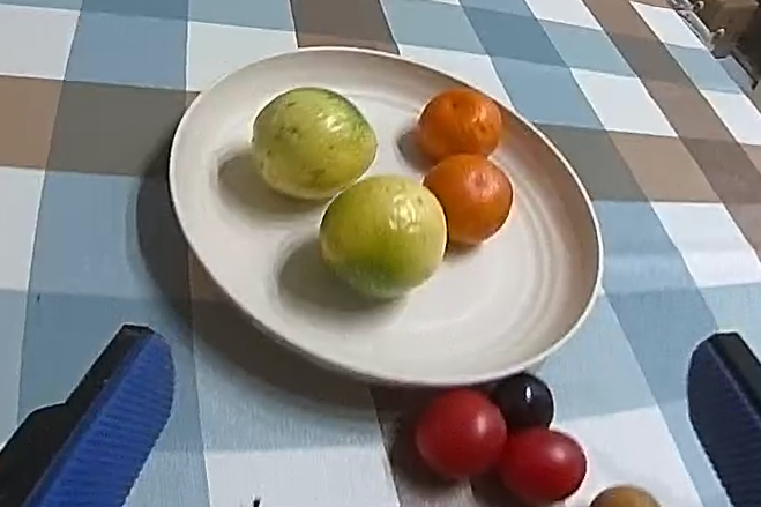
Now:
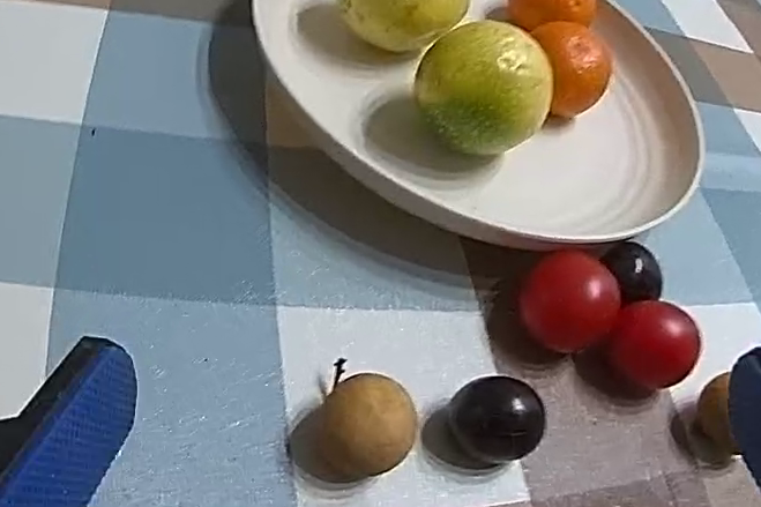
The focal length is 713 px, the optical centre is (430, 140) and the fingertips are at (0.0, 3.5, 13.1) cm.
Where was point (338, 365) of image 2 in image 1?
[255, 504]
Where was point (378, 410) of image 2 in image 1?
out of view
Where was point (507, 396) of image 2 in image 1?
out of view
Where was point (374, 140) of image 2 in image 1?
[287, 289]
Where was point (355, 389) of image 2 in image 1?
out of view
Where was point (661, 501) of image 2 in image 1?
out of view
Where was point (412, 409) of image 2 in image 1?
out of view
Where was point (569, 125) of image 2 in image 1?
[476, 250]
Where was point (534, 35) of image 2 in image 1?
[432, 176]
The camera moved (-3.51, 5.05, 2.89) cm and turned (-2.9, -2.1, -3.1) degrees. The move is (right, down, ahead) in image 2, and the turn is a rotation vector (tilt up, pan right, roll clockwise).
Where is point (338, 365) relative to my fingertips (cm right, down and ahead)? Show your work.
Match in image 1: (255, 504)
Lens distortion: too large to triangulate
Depth by eye ~ 22.1 cm
Right of the camera ~ -3.0 cm
Down from the camera ~ 7.3 cm
Offset = (right, down, depth) - fingertips = (-3.0, 7.3, 22.1) - (0.0, 3.5, 13.1) = (-3.0, 3.8, 9.0) cm
Would closing now pinch that exact spot? no
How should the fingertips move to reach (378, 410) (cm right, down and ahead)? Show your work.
Match in image 1: out of view, so can't triangulate
Depth by eye ~ 19.4 cm
Right of the camera ~ -1.5 cm
Down from the camera ~ 7.8 cm
Offset = (right, down, depth) - fingertips = (-1.5, 7.8, 19.4) - (0.0, 3.5, 13.1) = (-1.5, 4.3, 6.3) cm
Would closing now pinch that exact spot? no
